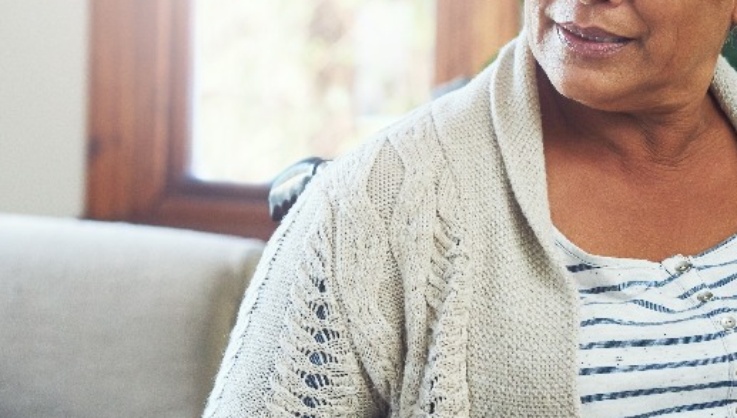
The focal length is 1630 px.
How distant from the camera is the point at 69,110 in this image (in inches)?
163

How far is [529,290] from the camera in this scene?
4.54 ft

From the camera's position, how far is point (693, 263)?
1450 mm

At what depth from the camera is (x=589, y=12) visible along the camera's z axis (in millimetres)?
1412

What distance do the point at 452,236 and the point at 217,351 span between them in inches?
46.0

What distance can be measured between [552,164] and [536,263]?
0.13 meters

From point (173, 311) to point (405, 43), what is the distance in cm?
163

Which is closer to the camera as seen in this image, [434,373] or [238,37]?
[434,373]

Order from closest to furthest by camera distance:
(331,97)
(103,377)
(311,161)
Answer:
(311,161) → (103,377) → (331,97)

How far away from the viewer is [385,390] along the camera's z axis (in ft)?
4.55

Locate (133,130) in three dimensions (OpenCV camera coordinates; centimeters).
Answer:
(-60, -20, 411)

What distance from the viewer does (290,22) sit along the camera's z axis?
4.08 meters

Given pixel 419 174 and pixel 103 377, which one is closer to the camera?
pixel 419 174

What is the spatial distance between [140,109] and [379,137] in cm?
271

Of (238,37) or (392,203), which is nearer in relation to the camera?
(392,203)

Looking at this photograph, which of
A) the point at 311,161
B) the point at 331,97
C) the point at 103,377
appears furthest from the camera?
the point at 331,97

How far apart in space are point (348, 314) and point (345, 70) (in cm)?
272

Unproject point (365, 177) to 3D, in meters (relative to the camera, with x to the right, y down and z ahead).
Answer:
(0.00, -0.03, 1.41)

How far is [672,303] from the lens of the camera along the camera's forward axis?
1.42m

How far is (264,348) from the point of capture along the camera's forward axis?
4.48 ft

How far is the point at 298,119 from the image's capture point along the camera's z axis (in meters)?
4.11

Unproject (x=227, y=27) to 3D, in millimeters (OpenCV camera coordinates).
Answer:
(-358, -461, 4120)

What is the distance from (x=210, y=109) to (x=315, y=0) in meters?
0.40
